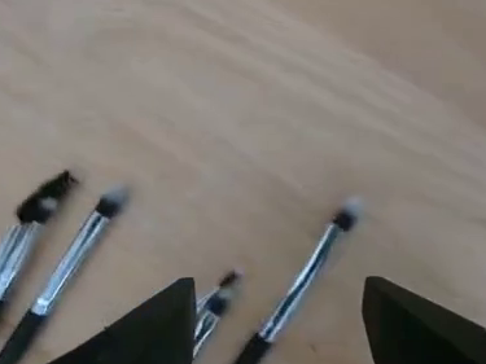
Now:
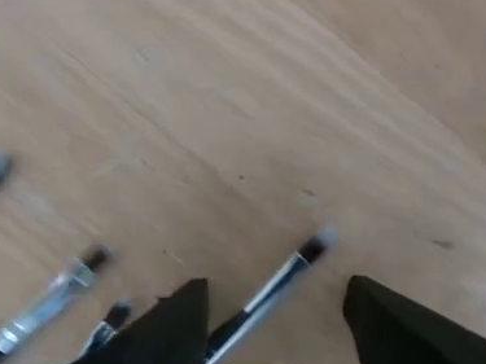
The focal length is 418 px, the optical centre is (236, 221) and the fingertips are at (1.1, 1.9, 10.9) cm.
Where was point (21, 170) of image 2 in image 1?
[134, 198]
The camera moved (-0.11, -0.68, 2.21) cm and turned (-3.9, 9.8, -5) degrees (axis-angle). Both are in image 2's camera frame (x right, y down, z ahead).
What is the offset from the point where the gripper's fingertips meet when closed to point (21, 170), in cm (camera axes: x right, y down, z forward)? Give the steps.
Same point in image 1: (134, 198)
Lens distortion: small
Without the rotation = (134, 198) rotated by (3.9, -9.8, 5) degrees = (57, 154)
Disparity in x = 57 - 21 = 36 px
Pixels from centre = 57 - 236 = -179 px
Depth = (focal length * move right - pixels from centre * move ahead) / disparity = (418 * (-0.11) - (-179) * 2.21) / 36 = (-45.98 - (-395.59)) / 36 = 349.61 / 36 = 9.7 cm
Right of the camera = (x - centre x) * depth / focal length = (21 - 236) * 9.7 / 418 = -5.0 cm
Down from the camera = (y - centre y) * depth / focal length = (170 - 221) * 9.7 / 418 = -1.2 cm
From the fingertips = (right, down, depth) - fingertips = (-5.0, -1.2, 9.7) - (1.1, 1.9, 10.9) = (-6.1, -3.1, -1.2) cm
Between the fingers? no
